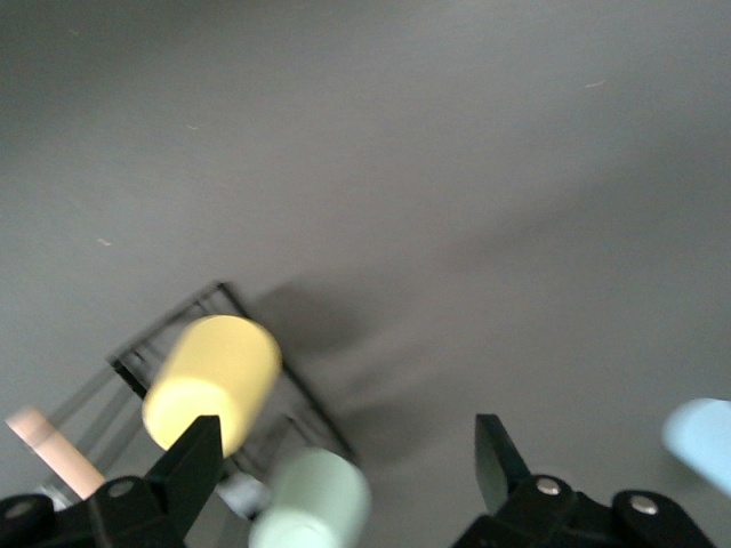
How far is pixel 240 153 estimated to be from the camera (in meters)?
0.372

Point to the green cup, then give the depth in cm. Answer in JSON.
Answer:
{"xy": [314, 502], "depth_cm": 29.4}

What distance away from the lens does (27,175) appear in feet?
1.207

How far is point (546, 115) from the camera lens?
37.5 cm

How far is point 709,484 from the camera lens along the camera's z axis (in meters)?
0.485

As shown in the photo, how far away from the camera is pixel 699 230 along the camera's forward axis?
41.0 cm

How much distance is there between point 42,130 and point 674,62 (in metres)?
0.529

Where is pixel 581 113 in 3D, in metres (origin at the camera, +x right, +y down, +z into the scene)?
(0.183, -0.139, 0.376)

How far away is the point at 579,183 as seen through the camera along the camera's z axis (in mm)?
392

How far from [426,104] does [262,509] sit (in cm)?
33.3

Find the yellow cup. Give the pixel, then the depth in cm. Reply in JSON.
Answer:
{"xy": [214, 378], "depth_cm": 27.5}

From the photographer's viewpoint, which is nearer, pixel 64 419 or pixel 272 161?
pixel 272 161

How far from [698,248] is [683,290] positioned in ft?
0.139

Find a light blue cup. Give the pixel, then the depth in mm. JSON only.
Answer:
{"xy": [699, 438], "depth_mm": 417}

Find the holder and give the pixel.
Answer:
(171, 338)

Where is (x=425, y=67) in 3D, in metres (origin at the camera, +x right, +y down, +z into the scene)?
(0.047, -0.171, 0.361)

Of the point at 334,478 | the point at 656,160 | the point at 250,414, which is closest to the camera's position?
the point at 250,414

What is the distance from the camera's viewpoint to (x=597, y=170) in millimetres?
390

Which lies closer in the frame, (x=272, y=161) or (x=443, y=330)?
(x=272, y=161)

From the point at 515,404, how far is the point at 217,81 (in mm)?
408

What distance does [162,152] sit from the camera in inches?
14.51
